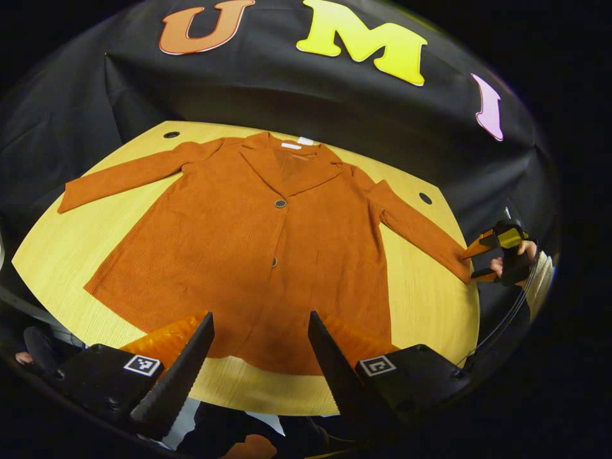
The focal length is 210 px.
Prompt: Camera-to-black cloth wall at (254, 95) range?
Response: 45.1 cm

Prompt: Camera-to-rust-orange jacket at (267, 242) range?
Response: 30.6 cm

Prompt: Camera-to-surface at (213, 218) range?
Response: 31.0 cm

